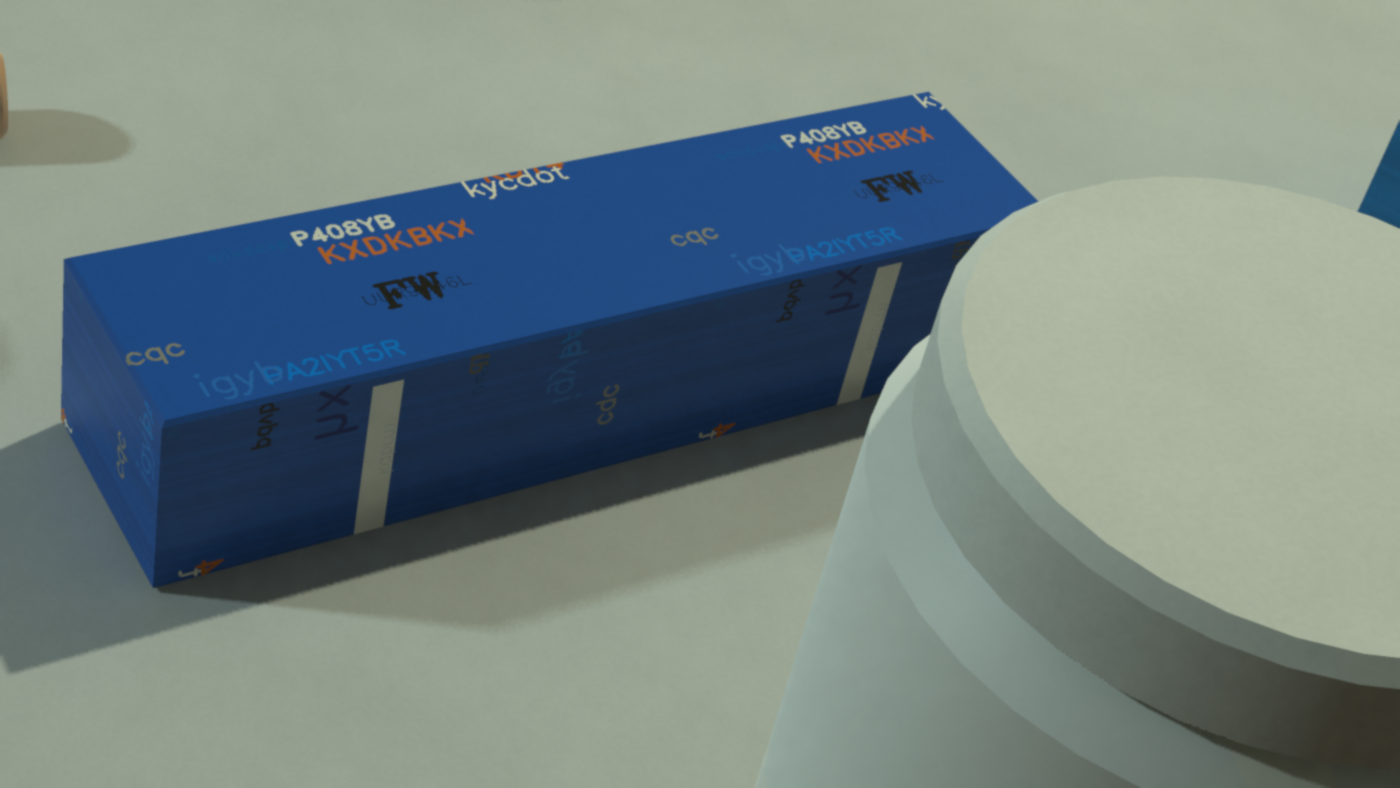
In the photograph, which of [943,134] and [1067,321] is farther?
[943,134]

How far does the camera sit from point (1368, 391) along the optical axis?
0.813 ft

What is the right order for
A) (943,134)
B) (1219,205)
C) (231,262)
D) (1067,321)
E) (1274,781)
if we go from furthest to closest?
1. (943,134)
2. (231,262)
3. (1219,205)
4. (1067,321)
5. (1274,781)

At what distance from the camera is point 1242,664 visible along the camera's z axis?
8.61 inches

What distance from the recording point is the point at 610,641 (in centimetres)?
40.7

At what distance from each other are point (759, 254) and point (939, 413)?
0.196 meters

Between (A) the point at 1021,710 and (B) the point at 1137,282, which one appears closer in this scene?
(A) the point at 1021,710

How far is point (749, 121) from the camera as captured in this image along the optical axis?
53.3 cm

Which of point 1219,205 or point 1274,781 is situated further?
point 1219,205

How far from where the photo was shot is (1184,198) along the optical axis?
10.57 inches

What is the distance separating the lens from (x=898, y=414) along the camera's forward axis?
0.258 metres

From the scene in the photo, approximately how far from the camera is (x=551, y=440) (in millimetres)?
425

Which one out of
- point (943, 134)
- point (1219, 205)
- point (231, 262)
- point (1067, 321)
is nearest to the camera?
point (1067, 321)

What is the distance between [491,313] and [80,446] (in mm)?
76

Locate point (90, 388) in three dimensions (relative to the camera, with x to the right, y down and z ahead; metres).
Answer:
(-0.102, -0.001, 0.401)

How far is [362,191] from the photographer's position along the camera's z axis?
48.8 centimetres

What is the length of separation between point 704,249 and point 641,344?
0.024 meters

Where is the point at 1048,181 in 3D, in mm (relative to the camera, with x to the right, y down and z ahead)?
(78, -48, 538)

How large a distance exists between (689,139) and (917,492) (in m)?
0.219

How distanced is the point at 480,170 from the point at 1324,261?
265 millimetres

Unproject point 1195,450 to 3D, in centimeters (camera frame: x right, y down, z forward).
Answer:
(4.9, 0.6, 23.5)

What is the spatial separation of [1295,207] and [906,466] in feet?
0.191

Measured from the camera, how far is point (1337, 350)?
0.827ft
